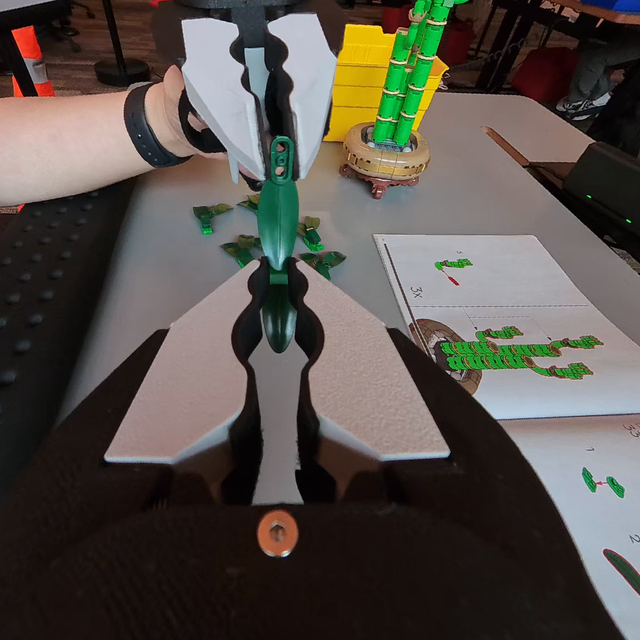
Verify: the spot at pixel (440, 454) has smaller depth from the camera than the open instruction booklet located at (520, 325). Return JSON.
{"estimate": true}
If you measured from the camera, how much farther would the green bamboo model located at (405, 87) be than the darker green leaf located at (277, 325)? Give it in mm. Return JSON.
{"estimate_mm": 204}
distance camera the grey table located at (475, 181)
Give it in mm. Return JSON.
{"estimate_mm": 464}
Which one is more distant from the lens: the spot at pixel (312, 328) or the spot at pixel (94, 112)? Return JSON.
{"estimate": "spot at pixel (94, 112)"}
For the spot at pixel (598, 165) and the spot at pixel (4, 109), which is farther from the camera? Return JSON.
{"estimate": "spot at pixel (598, 165)"}
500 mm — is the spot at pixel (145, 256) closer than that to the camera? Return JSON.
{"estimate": true}
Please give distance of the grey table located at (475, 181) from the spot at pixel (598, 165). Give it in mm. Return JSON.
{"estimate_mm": 129}
